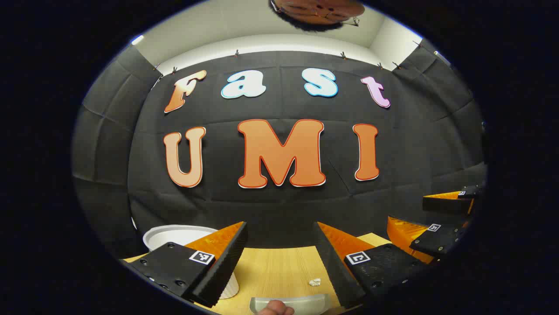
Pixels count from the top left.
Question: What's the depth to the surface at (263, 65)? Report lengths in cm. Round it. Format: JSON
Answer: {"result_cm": 59}

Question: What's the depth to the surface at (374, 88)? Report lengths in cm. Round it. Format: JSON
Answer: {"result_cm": 59}

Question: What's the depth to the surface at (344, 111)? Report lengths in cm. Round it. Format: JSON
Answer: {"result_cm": 58}

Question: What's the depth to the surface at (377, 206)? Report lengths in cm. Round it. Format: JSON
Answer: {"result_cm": 53}

